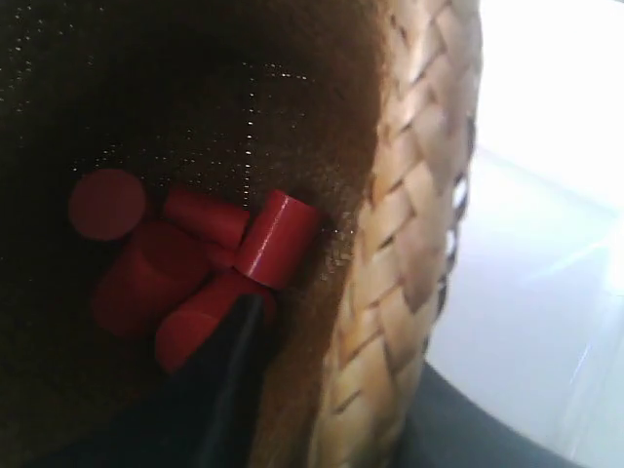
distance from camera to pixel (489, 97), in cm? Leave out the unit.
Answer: 45.8
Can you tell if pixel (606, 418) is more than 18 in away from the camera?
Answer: no
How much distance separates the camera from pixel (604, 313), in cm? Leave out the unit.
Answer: 36.2
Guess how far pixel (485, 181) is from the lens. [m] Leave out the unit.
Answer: 0.414
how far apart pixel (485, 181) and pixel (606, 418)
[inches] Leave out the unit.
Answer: 7.7
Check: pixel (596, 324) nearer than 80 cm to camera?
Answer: yes
